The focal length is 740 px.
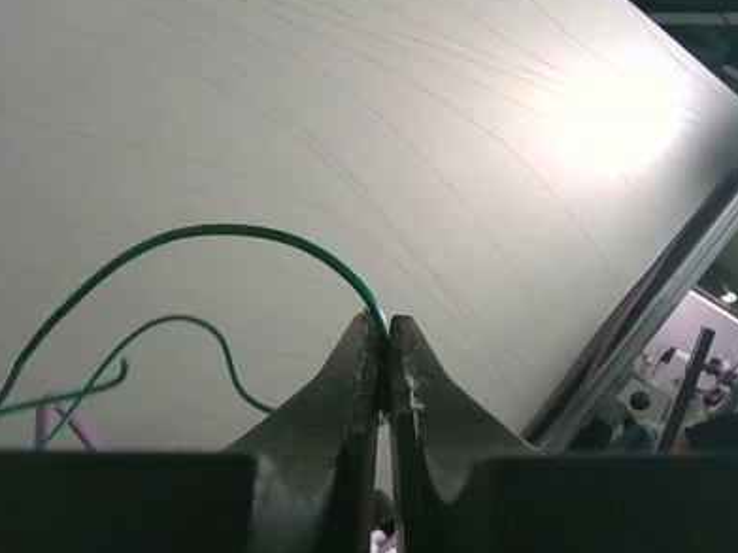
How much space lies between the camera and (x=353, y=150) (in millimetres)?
745

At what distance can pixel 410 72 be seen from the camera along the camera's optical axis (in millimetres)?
723

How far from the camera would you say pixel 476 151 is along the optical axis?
29.87 inches

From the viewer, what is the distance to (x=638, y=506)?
0.109 ft

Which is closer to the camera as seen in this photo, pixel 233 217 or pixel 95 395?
pixel 233 217

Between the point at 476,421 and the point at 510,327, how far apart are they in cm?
76.2

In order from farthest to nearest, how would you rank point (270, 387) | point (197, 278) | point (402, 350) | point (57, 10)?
point (270, 387), point (197, 278), point (57, 10), point (402, 350)

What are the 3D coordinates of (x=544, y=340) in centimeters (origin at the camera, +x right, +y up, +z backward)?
(20.1, -7.3, -84.6)

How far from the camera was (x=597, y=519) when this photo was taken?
0.033 meters

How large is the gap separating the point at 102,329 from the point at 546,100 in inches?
20.54

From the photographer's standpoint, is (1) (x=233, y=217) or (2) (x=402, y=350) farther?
(1) (x=233, y=217)

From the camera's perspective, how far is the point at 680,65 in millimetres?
748

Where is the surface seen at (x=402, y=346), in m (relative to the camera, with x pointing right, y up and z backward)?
(0.006, -0.011, -0.121)

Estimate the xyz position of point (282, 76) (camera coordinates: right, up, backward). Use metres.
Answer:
(-0.085, 0.196, -0.713)

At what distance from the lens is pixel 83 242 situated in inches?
29.64

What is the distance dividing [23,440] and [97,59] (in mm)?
421

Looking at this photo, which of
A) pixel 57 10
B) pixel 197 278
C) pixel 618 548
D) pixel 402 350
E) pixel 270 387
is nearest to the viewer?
pixel 618 548

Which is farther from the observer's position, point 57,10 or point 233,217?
point 233,217

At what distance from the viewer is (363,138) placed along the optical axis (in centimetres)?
74.2

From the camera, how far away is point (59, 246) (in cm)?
75.2

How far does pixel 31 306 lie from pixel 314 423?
2.506ft

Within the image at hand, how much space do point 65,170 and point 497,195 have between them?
438 mm

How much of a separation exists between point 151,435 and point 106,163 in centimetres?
30.9
